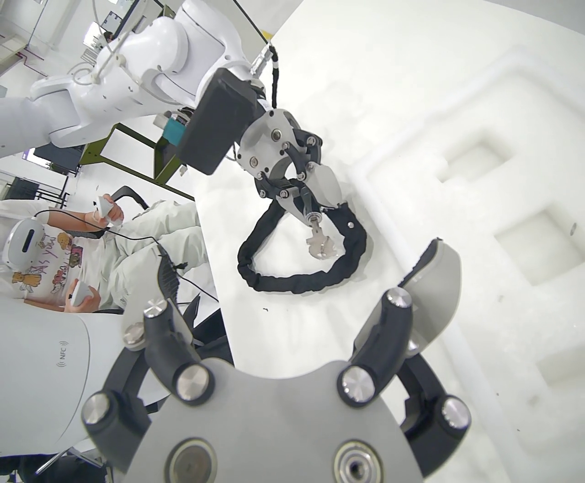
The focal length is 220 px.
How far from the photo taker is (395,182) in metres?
0.23

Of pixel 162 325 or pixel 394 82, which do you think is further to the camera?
pixel 394 82

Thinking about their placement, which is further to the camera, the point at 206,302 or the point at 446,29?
the point at 206,302

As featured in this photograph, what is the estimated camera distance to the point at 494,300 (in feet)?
0.52

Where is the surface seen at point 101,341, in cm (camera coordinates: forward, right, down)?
(35.4, -30.8, 18.2)

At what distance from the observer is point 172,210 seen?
801 millimetres

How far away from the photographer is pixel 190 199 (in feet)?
4.22

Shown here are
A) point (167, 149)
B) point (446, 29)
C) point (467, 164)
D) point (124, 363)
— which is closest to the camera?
point (124, 363)

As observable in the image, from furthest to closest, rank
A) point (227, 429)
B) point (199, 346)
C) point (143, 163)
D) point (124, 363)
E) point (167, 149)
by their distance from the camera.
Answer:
point (143, 163)
point (167, 149)
point (199, 346)
point (124, 363)
point (227, 429)

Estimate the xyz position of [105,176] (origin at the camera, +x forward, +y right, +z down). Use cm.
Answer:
(391.2, -328.5, -104.9)

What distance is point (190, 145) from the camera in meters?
0.15

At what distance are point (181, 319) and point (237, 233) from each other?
0.35 m

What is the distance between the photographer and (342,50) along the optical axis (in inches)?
14.46

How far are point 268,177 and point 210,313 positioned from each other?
26.38 inches

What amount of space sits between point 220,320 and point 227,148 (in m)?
0.75

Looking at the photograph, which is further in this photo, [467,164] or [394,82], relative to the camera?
[394,82]

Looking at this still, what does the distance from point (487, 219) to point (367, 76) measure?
27.9cm

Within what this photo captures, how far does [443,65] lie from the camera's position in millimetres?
257

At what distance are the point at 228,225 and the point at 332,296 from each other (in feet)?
0.87

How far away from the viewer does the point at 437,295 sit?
0.08 m

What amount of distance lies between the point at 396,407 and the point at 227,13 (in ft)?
6.63

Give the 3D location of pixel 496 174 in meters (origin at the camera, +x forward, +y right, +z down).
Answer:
(0.177, 0.187, -0.052)

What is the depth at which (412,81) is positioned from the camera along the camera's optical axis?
0.916 ft
